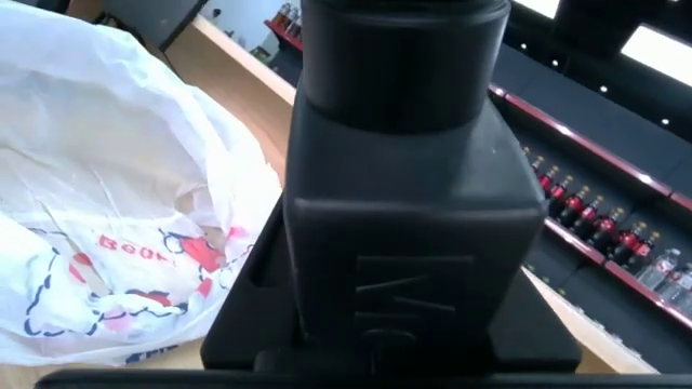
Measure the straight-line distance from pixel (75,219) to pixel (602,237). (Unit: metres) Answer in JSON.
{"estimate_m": 2.039}
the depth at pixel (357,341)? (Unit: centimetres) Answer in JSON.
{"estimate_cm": 6.8}
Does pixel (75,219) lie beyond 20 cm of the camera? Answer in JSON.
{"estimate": true}
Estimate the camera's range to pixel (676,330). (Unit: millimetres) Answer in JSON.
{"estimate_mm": 1493}
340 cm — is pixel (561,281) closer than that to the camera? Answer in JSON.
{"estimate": true}
